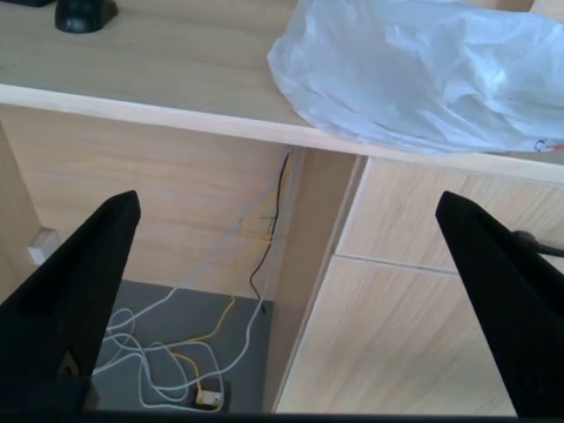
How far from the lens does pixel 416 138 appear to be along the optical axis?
0.322m

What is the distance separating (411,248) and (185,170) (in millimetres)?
711

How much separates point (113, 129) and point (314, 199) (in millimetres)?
589

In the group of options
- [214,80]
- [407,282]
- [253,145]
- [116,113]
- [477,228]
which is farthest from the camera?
[253,145]

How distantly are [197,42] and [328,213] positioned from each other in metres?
0.264

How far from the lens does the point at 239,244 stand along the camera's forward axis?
1.159 m

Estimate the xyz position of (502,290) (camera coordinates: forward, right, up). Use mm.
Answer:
(99, 56, -20)

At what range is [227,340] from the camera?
1.214m

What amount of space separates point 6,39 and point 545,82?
508 mm

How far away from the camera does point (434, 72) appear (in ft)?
0.856

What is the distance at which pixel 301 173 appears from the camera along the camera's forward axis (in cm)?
94.2

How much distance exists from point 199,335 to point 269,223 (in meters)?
0.449

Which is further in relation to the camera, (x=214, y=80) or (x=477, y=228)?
(x=214, y=80)

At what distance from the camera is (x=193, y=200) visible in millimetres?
1070

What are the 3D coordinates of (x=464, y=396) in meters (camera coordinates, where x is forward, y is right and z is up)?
(0.644, 0.304, -0.310)

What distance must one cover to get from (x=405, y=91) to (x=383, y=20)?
0.183ft

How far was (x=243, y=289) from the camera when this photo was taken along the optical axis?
4.248 ft

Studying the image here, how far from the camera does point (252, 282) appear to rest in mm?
1267

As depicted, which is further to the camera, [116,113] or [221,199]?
[221,199]

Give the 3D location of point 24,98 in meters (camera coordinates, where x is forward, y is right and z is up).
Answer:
(0.345, -0.243, 0.107)

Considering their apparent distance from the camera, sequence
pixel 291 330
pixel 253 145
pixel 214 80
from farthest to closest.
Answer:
pixel 253 145, pixel 291 330, pixel 214 80

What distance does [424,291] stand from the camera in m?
0.486

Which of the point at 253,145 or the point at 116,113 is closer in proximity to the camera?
the point at 116,113
